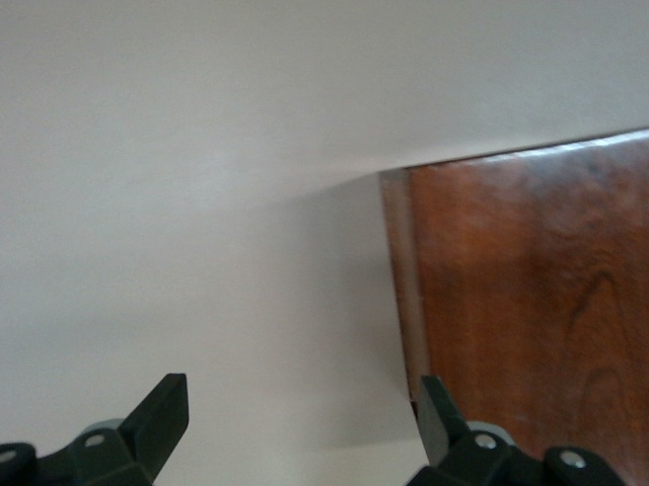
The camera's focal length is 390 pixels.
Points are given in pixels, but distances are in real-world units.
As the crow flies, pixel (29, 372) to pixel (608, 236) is 774 mm.
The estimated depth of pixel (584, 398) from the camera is 354 mm.
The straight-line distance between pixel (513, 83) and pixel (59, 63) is 601 mm.
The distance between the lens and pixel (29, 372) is 601 mm.
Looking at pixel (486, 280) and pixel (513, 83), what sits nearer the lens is pixel (486, 280).
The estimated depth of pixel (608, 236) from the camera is 327 mm.
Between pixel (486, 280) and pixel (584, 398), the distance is 146 mm.
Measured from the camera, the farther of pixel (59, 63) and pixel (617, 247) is pixel (59, 63).
